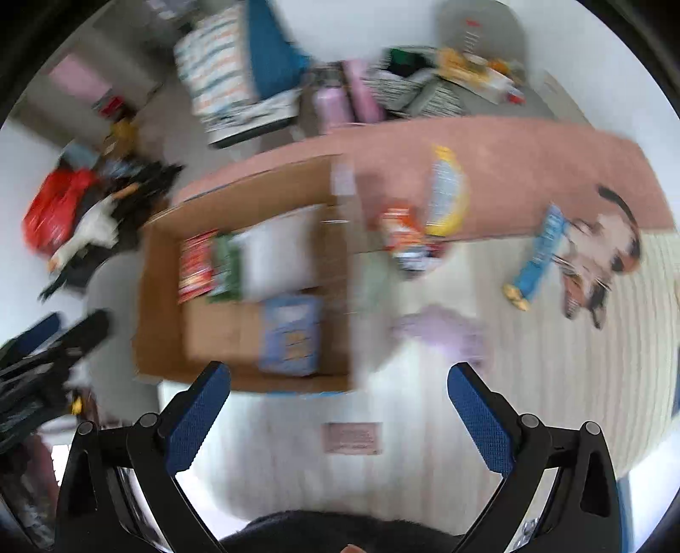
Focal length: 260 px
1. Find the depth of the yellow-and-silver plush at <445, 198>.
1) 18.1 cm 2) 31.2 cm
2
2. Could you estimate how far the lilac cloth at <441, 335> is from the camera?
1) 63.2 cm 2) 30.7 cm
2
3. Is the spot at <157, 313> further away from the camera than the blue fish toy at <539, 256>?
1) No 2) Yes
2
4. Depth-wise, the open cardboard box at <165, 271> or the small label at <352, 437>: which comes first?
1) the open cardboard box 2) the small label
2
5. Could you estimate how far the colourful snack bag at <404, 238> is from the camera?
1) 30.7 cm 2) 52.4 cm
1
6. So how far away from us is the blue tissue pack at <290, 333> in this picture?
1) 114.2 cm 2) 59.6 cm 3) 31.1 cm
3
